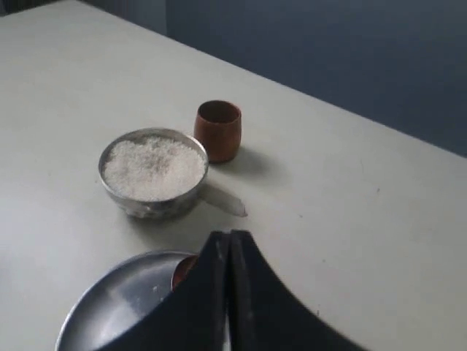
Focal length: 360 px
**Determine the physical width of the bowl seen at (179, 205). Say it as you would aloud.**
Thirteen centimetres.

**How wide must the gripper open to fit around the cup seen at (216, 140)? Say it as you would aloud.**
Seven centimetres.

**Is the bowl seen at (179, 205) or is the cup seen at (216, 140) the farther one from the camera?**
The cup.

